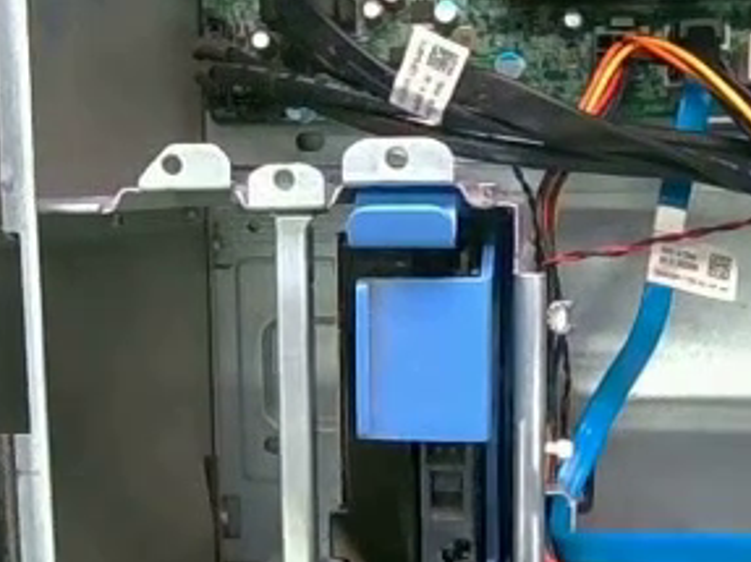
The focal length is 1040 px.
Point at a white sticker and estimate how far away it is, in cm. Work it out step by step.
Location: (435, 64)
Edge pixels: (410, 113), (444, 36)
Span in pixels = √((444 - 410)² + (113 - 36)²) = 84 px
Real span ≈ 1.9 cm
Distance from the camera = focal length × real span / span in pixels = 1040 × 1.9 / 84 = 23.5 cm
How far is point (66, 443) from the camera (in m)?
0.21
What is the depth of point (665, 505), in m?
0.32
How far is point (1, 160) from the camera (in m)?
0.16
